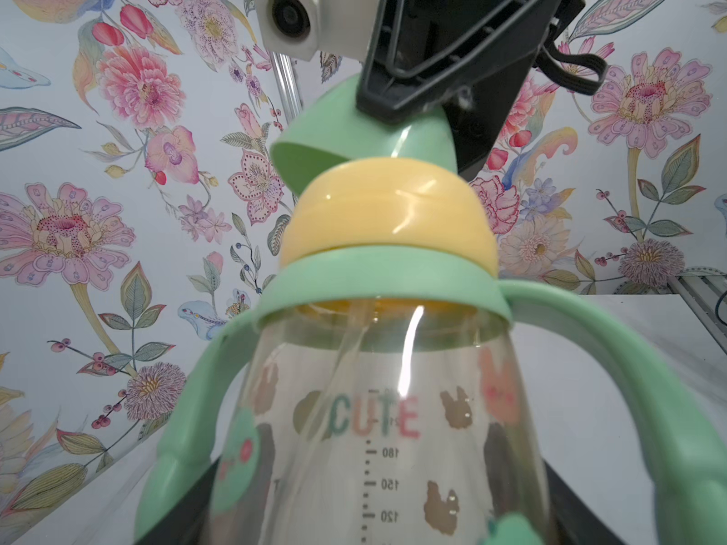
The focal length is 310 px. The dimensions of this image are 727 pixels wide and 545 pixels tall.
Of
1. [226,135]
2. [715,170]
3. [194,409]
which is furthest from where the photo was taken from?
[226,135]

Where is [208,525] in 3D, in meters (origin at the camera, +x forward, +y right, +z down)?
(0.061, -0.029, 0.045)

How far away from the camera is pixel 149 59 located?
0.540 m

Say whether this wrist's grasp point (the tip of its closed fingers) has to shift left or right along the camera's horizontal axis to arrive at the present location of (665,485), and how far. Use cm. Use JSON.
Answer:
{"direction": "right", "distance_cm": 5.1}

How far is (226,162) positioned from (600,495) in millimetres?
739

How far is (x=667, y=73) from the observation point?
1.378 ft

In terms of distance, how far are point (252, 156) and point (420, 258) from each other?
72.7cm

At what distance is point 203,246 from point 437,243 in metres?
0.636

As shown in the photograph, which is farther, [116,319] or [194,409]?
[116,319]

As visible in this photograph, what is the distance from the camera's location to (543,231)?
0.580 m

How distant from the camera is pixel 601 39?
17.57 inches

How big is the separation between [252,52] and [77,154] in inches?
16.56

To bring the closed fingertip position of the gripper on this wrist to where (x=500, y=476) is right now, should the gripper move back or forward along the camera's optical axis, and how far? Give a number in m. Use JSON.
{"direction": "back", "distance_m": 0.041}

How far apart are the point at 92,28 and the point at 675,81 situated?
88.0 centimetres

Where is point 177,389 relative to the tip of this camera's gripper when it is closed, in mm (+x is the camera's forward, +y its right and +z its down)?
(465, -328, 142)

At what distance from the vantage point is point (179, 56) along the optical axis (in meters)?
0.580

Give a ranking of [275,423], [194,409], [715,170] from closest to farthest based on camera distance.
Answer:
[275,423] < [194,409] < [715,170]

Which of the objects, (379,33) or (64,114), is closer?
(379,33)

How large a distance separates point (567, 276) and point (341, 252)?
2.165ft

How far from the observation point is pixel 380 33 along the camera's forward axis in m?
0.086

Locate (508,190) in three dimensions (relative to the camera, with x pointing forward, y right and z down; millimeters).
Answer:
(590, 293, -155)

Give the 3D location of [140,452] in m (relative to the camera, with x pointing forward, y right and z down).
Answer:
(0.448, -0.304, 0.231)

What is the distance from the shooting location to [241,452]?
0.063 metres

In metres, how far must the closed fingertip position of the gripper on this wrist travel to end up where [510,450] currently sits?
0.046

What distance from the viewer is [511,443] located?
0.059 m

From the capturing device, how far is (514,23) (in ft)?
0.271
